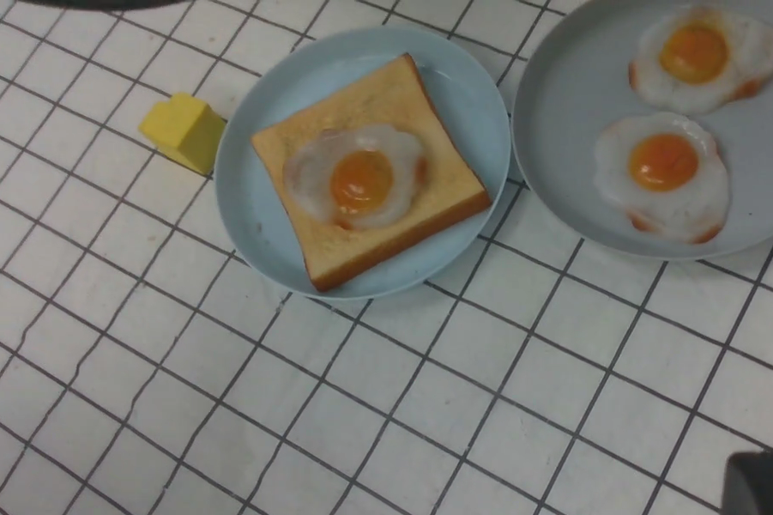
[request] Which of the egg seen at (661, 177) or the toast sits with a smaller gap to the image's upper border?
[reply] the toast
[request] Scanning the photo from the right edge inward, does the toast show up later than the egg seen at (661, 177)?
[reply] yes
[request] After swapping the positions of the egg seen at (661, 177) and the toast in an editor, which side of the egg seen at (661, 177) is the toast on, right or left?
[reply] right
